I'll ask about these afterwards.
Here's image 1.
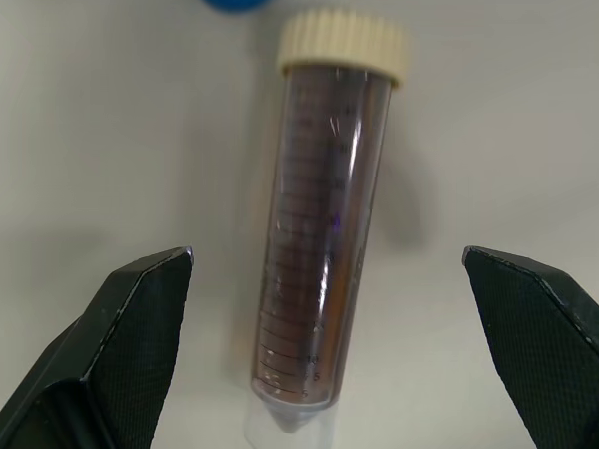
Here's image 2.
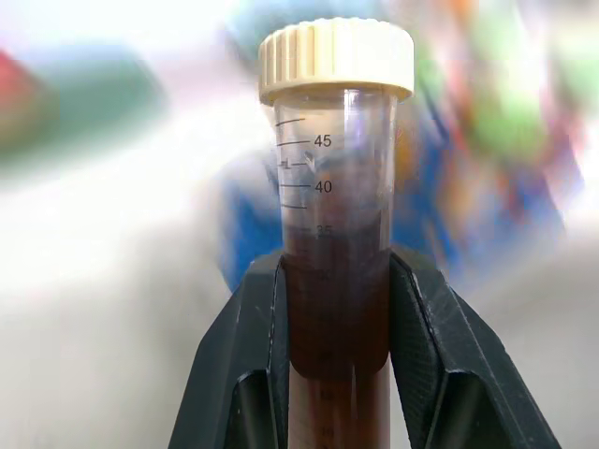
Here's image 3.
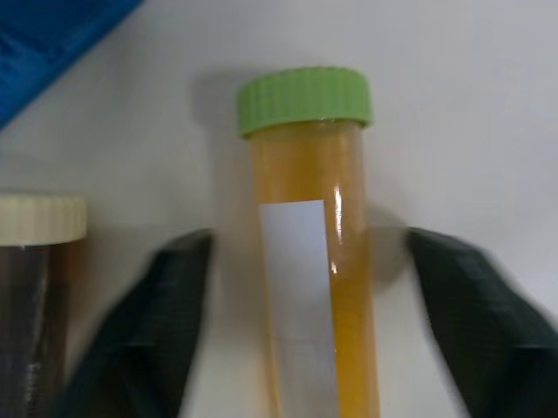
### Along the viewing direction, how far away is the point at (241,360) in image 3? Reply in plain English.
The camera is separated from the point at (241,360) in image 3 by 3.8 in.

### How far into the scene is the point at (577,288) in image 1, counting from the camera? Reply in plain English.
Seen from the camera, the point at (577,288) in image 1 lies at a depth of 2.8 in.

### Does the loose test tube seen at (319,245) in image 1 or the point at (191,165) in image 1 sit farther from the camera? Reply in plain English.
Between the loose test tube seen at (319,245) in image 1 and the point at (191,165) in image 1, the more distant from the lens is the point at (191,165) in image 1.

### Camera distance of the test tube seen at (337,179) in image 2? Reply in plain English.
The camera depth at the test tube seen at (337,179) in image 2 is 2.9 in.

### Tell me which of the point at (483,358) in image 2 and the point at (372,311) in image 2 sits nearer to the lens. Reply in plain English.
The point at (483,358) in image 2 and the point at (372,311) in image 2 differ in depth, and the closer of them is the point at (483,358) in image 2.

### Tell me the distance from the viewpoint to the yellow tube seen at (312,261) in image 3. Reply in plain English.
Relative to the camera, the yellow tube seen at (312,261) in image 3 sits at a depth of 3.3 in.

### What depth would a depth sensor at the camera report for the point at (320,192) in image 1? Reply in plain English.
The camera is separated from the point at (320,192) in image 1 by 3.9 in.

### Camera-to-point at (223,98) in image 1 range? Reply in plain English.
The z-distance from the camera to the point at (223,98) in image 1 is 4.8 in.

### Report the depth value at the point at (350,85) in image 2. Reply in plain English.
From where the picture was taken, the point at (350,85) in image 2 is about 2.8 in away.

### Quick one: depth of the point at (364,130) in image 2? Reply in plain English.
The camera sees the point at (364,130) in image 2 at a depth of 2.9 in.

